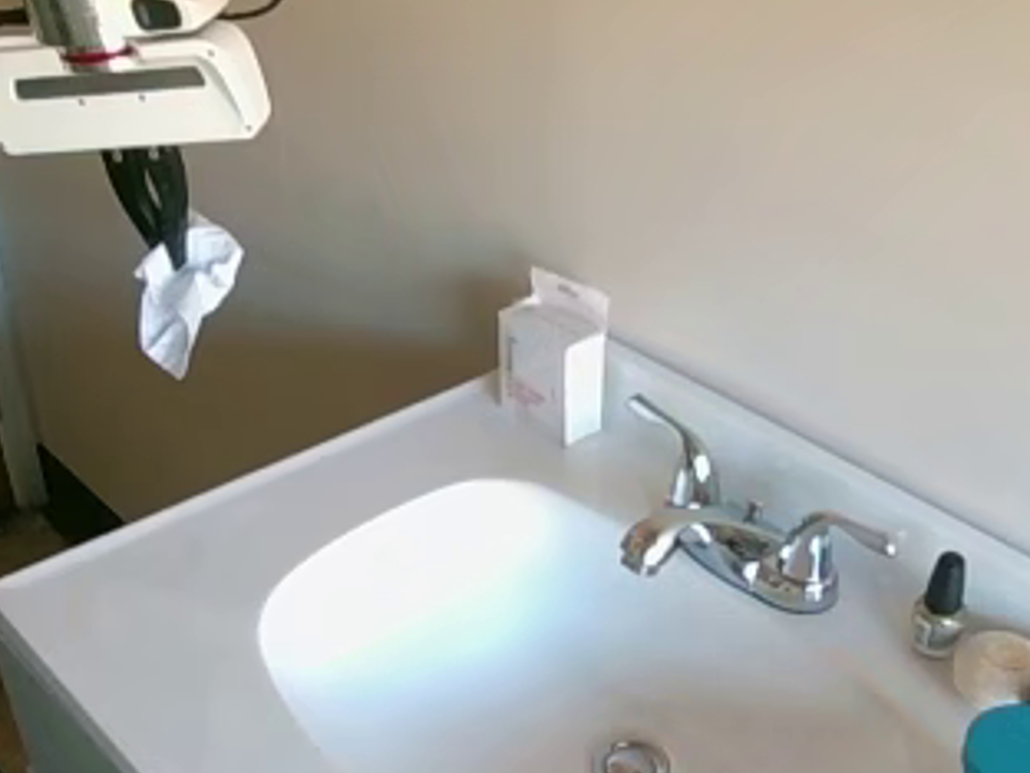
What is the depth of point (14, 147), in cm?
91.9
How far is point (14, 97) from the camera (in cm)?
89.6
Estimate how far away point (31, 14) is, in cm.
84.1
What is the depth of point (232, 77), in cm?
86.3
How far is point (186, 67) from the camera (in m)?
0.870
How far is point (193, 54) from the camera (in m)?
0.857
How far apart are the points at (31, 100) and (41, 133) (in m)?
0.023
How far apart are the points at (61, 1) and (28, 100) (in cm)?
9.8
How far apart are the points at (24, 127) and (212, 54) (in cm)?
16.2
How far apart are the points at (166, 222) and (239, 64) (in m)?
0.141
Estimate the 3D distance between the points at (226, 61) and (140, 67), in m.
0.066
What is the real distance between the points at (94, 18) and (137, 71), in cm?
5.0
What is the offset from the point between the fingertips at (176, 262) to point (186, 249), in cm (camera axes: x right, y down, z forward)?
0.8, -0.9, -0.3
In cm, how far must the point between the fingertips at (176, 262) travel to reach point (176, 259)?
1.5
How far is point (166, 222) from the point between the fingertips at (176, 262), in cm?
3.9
